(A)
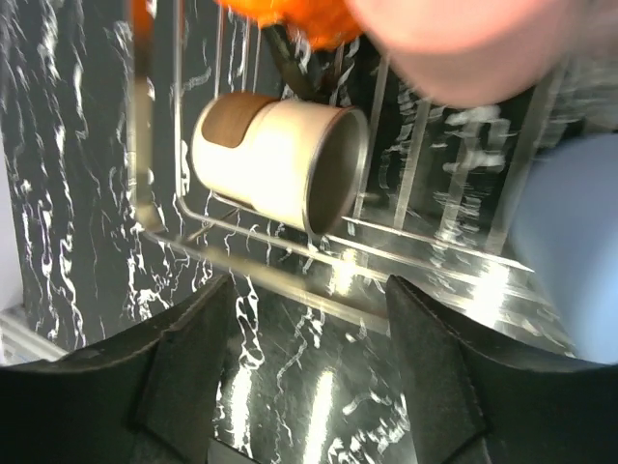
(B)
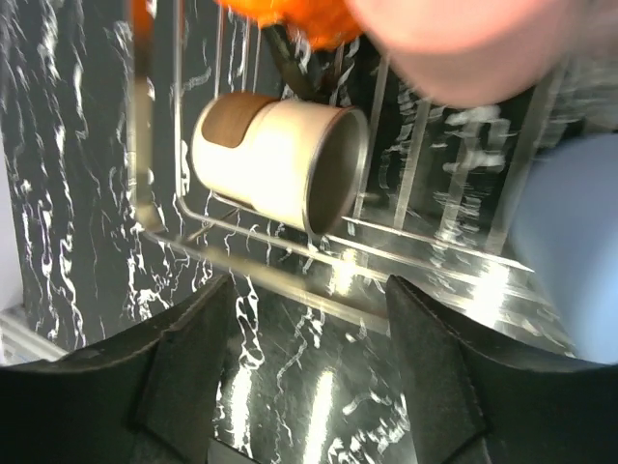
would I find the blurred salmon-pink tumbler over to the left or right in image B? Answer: right
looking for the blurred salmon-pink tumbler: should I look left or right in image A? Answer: right
